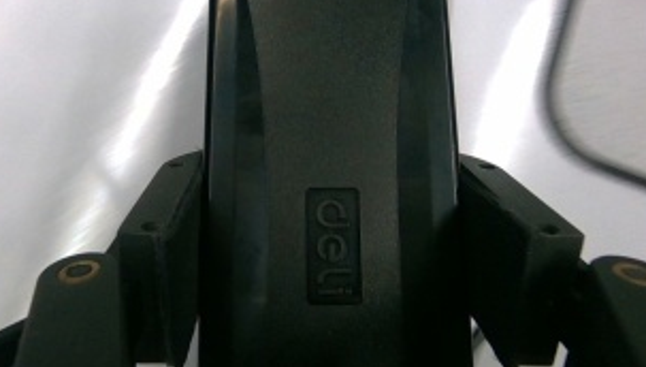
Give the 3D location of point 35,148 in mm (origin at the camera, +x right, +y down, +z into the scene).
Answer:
(-76, -9, 115)

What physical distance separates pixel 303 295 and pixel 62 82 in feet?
0.297

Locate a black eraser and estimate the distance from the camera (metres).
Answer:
[329, 105], 0.083 metres

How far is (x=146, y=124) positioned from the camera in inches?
4.67

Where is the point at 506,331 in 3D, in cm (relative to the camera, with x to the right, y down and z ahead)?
(2.7, 2.2, 7.3)

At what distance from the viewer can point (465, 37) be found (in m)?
0.129

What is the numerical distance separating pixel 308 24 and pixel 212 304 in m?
0.053

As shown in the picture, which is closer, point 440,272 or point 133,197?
point 440,272

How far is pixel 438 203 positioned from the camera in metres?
0.082

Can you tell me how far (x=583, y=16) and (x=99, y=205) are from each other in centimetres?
14.3

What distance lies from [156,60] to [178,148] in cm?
2.5

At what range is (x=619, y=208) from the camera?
125mm

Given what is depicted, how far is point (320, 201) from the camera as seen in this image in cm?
8.0

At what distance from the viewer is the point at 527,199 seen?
75mm

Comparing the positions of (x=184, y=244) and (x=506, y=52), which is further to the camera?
(x=506, y=52)

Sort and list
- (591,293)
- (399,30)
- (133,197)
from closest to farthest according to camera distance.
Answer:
(591,293) < (399,30) < (133,197)

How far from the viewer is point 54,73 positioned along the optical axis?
0.118 meters

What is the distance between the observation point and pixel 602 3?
13.6cm
